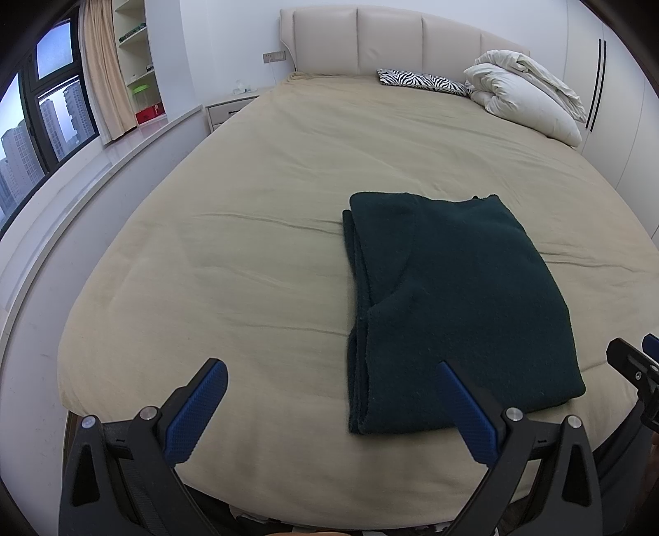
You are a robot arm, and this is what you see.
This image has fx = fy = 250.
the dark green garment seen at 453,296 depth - 19.5cm
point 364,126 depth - 48.3cm
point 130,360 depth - 16.9cm
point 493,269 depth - 21.4cm
